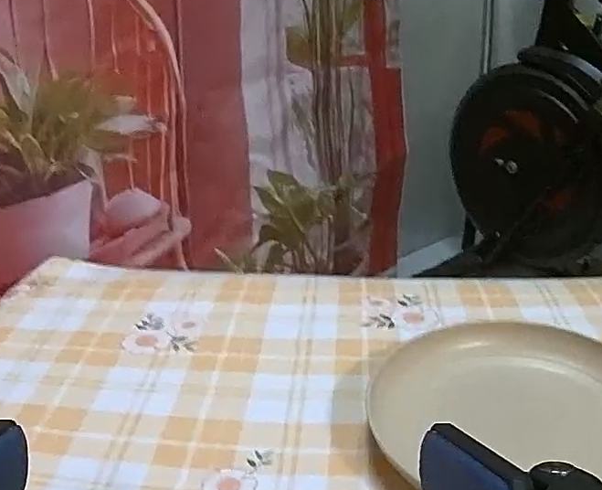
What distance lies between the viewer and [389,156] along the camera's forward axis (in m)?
1.171

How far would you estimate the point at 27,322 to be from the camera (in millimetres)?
546

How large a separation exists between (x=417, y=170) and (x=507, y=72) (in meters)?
0.371

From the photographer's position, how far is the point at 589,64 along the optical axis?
1331 millimetres

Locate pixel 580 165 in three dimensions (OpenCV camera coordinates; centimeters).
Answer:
(61.1, -17.5, 139.5)

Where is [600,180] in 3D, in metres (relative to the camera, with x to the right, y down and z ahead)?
(0.649, -0.141, 1.372)

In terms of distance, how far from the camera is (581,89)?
1336 millimetres

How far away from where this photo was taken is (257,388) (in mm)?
461

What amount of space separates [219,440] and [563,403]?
22.6cm

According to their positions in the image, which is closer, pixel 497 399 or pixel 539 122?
pixel 497 399

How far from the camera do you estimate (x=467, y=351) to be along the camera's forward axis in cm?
46.8

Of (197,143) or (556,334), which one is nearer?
(556,334)

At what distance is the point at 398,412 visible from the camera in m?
0.414

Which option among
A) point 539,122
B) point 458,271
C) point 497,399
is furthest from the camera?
point 458,271

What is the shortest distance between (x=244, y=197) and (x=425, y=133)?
2.970 feet

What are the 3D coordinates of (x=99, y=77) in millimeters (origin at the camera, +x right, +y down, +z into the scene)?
(-213, -182, 696)

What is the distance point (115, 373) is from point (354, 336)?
183mm

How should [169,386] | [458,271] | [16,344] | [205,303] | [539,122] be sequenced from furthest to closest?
[458,271] > [539,122] > [205,303] > [16,344] > [169,386]

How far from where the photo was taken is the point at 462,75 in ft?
5.691

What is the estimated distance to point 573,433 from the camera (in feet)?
1.293

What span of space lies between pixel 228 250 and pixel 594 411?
0.611 metres

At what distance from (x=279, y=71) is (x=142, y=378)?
571 mm

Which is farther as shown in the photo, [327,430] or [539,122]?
[539,122]
